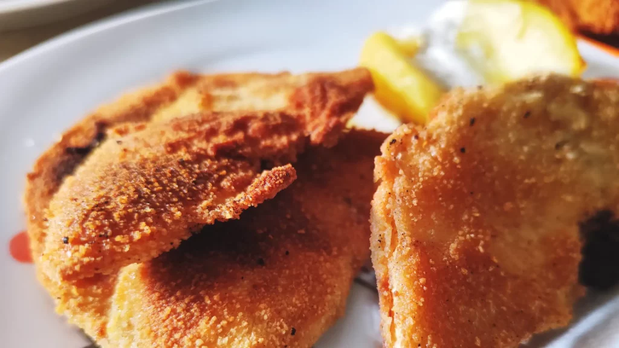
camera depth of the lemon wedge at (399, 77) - 0.222 m.
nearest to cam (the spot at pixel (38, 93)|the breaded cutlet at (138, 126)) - The breaded cutlet at (138, 126).
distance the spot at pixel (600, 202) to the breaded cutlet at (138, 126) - 0.132 m.
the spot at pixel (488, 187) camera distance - 0.175 m.
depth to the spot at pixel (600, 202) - 0.180 m.
